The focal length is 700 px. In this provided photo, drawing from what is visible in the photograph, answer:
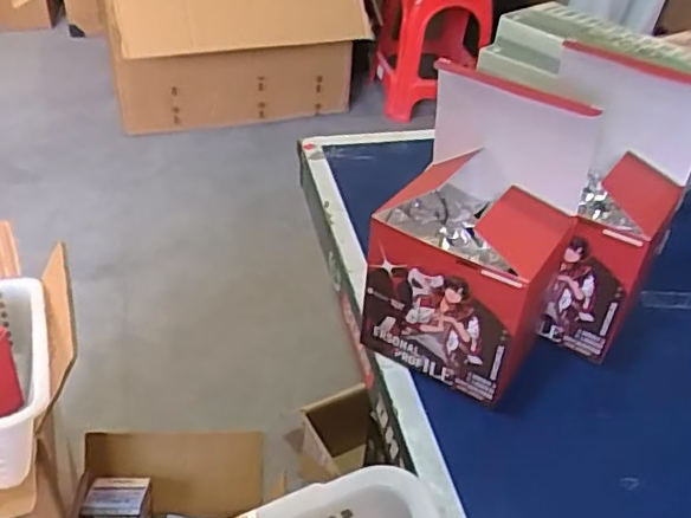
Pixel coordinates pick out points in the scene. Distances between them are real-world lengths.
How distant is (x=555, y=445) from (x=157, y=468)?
73.7 cm

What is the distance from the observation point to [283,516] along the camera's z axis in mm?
430

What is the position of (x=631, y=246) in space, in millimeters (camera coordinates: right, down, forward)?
(179, -8, 438)

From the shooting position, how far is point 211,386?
1.475 m

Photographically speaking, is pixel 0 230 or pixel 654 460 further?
pixel 0 230

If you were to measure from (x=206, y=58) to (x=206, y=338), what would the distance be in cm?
105.5

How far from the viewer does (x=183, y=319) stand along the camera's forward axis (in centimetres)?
153.3

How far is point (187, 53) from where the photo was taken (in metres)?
2.157

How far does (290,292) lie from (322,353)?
186 mm

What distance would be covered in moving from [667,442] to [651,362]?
0.241ft

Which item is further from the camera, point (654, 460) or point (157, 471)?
point (157, 471)

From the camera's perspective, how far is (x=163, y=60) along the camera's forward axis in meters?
2.201

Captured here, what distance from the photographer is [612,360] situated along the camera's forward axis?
504mm

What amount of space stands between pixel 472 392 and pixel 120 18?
2.056 m

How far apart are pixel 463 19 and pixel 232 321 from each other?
1.465 metres

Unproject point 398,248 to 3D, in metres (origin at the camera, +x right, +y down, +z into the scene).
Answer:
(0.032, -0.006, 0.429)

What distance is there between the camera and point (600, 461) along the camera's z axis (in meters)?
0.435

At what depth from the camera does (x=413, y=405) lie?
460 millimetres

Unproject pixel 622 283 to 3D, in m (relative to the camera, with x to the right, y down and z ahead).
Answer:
(0.181, 0.016, 0.456)

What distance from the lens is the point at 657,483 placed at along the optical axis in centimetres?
42.7

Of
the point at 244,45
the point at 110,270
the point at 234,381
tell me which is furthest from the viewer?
the point at 244,45

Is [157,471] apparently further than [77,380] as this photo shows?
No

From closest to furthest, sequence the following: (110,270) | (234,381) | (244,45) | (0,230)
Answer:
(0,230) → (234,381) → (110,270) → (244,45)
